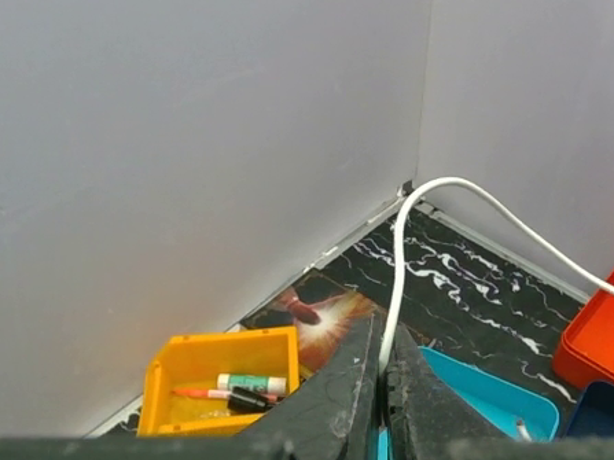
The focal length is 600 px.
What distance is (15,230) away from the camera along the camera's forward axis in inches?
21.66

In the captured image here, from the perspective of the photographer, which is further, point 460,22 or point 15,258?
point 460,22

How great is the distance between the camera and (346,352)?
11.7cm

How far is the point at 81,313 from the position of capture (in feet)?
2.092

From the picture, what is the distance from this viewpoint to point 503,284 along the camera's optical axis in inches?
31.93

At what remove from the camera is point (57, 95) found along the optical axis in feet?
1.715

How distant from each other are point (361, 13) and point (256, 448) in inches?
29.17

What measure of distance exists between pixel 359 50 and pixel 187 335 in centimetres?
41.5

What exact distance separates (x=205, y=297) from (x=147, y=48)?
31.3 centimetres

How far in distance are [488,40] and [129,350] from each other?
58.4 centimetres

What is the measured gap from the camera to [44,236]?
1.876 ft

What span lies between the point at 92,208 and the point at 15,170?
0.081 m

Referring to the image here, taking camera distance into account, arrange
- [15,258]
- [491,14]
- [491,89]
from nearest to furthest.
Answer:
[15,258], [491,14], [491,89]

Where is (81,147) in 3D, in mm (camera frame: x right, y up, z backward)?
(-194, 71, -558)

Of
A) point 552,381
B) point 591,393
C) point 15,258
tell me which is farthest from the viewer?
point 552,381

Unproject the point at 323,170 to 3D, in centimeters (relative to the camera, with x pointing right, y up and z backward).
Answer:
(2.6, 7.8, -80.9)

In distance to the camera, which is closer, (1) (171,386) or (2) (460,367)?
(2) (460,367)

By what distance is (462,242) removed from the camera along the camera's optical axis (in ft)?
2.889

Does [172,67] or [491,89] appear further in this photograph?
[491,89]

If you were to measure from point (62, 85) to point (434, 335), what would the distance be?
503mm

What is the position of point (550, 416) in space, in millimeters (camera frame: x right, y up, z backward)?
(270, -207, -619)

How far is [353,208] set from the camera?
35.36 inches

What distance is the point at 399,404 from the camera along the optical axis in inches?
3.53
